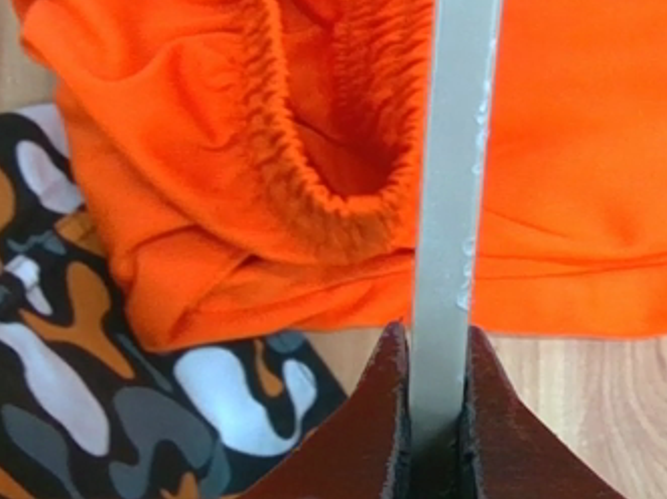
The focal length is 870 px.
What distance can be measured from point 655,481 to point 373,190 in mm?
152

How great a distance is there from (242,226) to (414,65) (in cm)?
7.2

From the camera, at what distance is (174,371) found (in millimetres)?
308

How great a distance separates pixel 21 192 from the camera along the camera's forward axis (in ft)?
0.92

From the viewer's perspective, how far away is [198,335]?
300 mm

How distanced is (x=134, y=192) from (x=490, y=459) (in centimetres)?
20.9

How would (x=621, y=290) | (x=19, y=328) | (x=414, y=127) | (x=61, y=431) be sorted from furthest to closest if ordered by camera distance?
(x=621, y=290) → (x=414, y=127) → (x=19, y=328) → (x=61, y=431)

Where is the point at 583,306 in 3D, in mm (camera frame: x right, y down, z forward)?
(90, 21, 305)

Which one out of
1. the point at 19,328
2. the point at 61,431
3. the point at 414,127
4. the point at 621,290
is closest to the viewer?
the point at 61,431

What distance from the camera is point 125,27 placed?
0.28 m

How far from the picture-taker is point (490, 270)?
0.30 metres

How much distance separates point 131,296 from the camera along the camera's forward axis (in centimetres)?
28.7

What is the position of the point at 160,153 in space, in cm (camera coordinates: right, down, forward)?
(-5.1, -2.9, 27.0)

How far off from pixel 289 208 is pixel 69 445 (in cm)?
8.8

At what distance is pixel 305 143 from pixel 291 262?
0.129ft

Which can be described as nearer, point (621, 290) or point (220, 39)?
point (220, 39)

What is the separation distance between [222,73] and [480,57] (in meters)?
0.20

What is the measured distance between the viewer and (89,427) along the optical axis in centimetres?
23.0

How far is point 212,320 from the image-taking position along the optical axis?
29.9 cm

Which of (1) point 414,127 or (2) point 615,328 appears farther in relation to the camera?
(2) point 615,328

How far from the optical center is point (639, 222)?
11.60 inches

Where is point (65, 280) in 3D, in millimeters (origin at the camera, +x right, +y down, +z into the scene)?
(-82, 10, 283)
